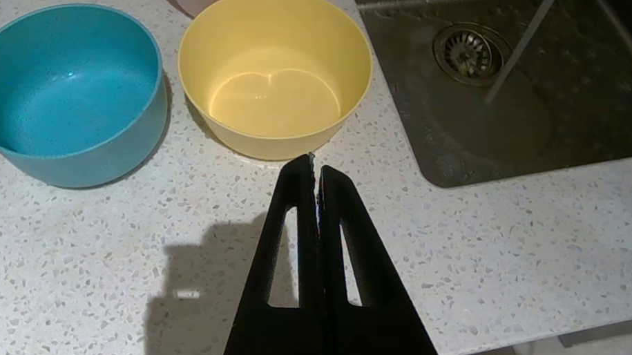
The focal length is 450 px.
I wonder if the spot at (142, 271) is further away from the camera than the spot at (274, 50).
No
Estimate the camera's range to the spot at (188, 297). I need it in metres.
That's 0.248 m.
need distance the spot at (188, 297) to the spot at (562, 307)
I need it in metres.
It's about 0.217 m.
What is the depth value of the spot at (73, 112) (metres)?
Depth: 0.284 m.
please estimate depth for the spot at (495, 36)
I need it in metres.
The depth is 0.676 m.
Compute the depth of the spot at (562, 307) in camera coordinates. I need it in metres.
Looks like 0.274 m.
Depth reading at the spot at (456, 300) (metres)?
0.267 m from the camera.
